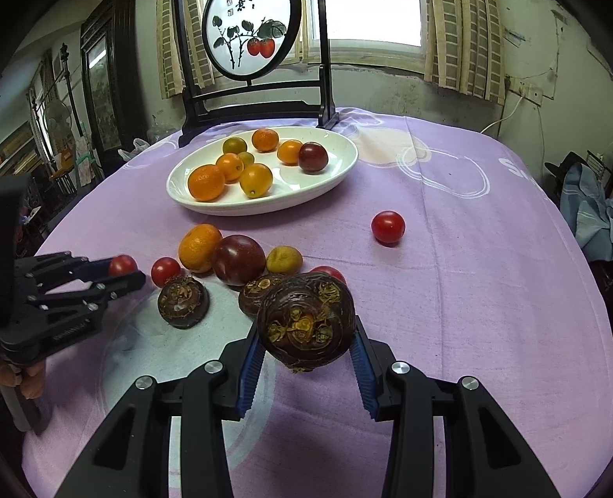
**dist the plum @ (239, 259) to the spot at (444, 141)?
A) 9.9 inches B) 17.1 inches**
B

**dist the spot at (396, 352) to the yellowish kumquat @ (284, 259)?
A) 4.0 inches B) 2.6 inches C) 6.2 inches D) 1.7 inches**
A

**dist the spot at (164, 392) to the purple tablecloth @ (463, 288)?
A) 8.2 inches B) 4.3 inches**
A

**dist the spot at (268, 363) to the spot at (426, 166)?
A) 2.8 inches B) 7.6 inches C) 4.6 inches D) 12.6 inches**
D

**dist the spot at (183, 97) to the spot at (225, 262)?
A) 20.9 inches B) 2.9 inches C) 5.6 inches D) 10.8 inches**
A

